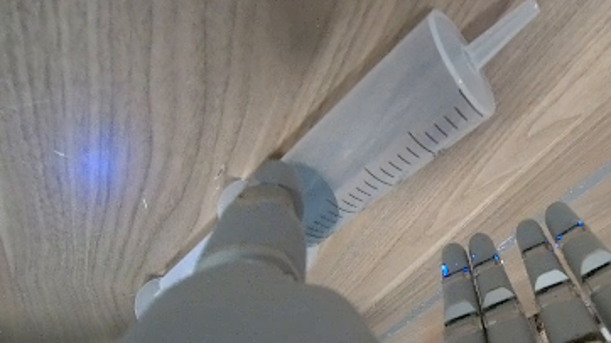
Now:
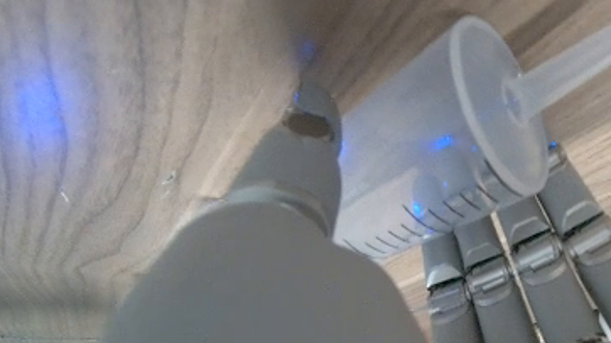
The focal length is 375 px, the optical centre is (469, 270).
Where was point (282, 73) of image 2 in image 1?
[296, 63]
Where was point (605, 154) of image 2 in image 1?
[540, 100]
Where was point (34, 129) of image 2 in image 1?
[132, 140]
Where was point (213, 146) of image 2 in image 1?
[250, 136]
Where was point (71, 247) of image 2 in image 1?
[144, 258]
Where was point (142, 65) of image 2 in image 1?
[205, 74]
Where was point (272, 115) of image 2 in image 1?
[289, 104]
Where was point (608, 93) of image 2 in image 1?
[524, 43]
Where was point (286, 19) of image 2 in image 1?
[294, 23]
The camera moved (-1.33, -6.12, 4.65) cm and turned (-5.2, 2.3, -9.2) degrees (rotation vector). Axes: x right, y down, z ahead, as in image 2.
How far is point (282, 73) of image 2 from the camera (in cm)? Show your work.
Match in image 1: (296, 63)
Lens distortion: small, but non-square pixels can throw off triangulation
Depth ~ 12.3 cm
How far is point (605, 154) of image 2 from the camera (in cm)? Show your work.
Match in image 1: (540, 100)
Lens distortion: small, but non-square pixels can throw off triangulation
Depth ~ 18.4 cm
